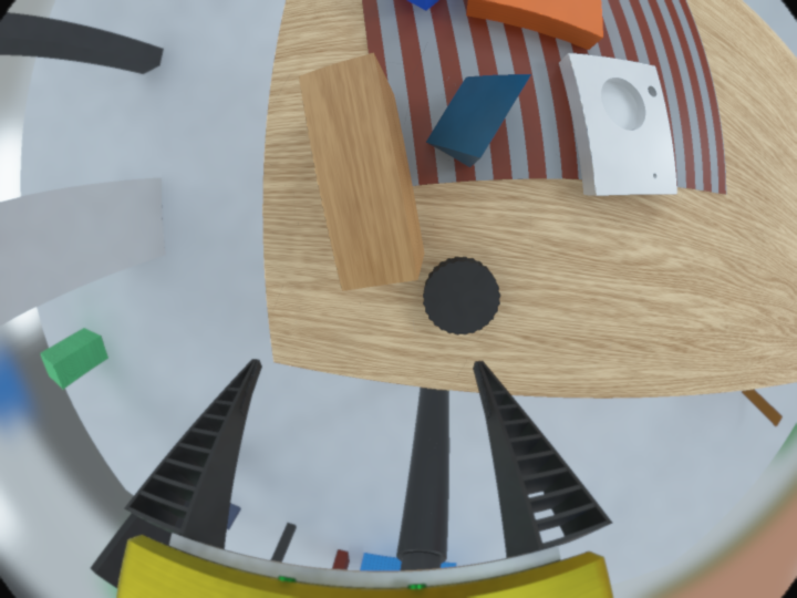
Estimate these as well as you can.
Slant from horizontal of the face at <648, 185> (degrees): 0
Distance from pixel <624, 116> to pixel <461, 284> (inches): 7.9
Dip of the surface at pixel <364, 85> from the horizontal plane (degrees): 0
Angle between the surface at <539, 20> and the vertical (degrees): 1
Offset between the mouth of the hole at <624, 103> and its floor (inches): 0.4
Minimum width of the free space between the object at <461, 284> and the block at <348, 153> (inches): 0.5
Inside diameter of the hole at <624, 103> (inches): 1.8
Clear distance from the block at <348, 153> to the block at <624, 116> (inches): 5.4
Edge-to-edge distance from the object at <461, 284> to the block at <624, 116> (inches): 4.0
